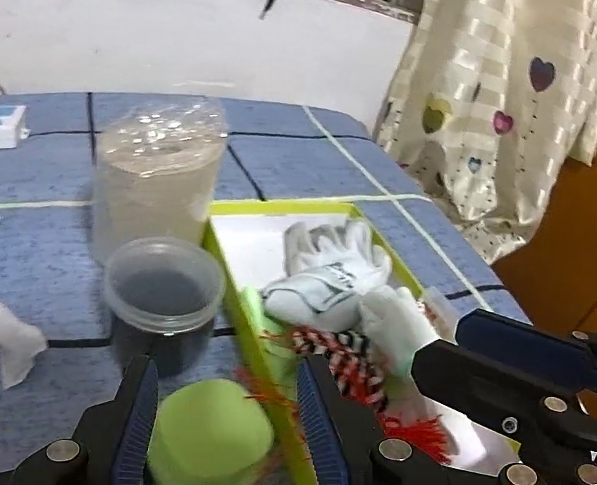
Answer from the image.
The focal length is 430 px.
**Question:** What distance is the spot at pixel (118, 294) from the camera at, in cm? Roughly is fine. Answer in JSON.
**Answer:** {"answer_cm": 22}

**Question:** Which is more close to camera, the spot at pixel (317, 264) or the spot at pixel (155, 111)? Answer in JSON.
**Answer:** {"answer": "spot at pixel (155, 111)"}

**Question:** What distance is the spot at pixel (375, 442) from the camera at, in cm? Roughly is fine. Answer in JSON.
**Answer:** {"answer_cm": 8}

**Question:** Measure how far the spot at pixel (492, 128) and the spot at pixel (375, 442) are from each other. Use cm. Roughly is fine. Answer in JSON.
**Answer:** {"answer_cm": 87}

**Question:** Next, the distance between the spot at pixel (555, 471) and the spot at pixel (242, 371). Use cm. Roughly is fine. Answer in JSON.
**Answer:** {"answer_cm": 22}

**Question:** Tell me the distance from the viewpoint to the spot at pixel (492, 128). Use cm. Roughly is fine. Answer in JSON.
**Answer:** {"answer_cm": 81}

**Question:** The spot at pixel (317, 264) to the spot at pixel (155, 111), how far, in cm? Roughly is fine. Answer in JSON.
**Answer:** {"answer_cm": 17}

